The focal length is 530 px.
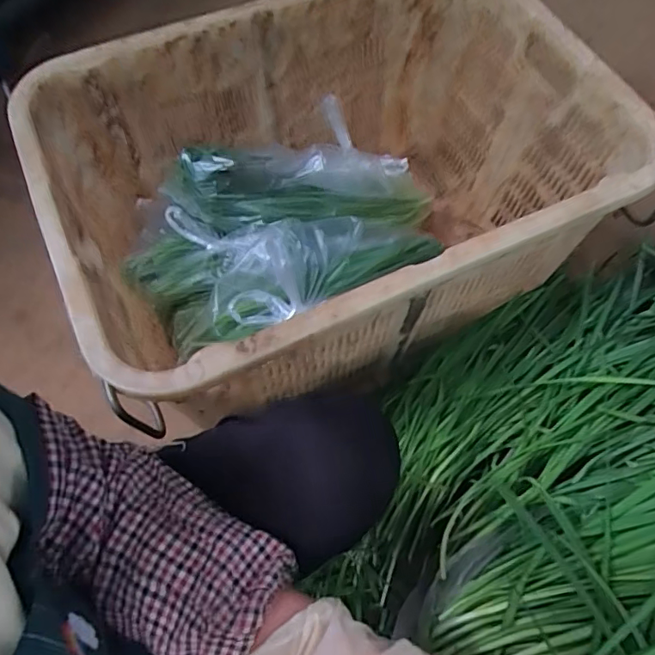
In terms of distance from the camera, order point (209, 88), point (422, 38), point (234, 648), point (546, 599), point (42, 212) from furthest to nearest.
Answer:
1. point (422, 38)
2. point (209, 88)
3. point (42, 212)
4. point (546, 599)
5. point (234, 648)

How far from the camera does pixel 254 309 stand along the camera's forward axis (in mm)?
736

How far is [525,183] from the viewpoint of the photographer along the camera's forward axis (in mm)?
899

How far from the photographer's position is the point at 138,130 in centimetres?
79.5

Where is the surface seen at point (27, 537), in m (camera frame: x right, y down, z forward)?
(-0.144, 0.101, 0.254)

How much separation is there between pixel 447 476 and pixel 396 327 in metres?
0.219

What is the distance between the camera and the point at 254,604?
0.292 meters

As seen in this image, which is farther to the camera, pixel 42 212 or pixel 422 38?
pixel 422 38

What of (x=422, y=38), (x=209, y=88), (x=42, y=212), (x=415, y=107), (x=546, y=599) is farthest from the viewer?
(x=415, y=107)

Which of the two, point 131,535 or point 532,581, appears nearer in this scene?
point 131,535

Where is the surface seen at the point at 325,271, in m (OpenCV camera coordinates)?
(-0.003, -0.081, 0.758)

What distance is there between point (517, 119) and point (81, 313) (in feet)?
2.463

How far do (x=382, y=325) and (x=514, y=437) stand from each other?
23.7cm

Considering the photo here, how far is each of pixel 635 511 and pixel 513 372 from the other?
1.248ft

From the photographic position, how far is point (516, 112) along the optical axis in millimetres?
884

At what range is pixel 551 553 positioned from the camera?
408mm

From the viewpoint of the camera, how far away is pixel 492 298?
78.0 cm

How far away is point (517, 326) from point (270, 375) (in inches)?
16.81

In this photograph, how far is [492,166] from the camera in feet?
3.253

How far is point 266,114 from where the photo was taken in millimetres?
958

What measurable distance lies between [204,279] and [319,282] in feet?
0.545

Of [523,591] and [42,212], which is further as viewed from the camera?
[42,212]

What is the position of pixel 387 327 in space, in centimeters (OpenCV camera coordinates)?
(7.7, 0.1, 68.2)
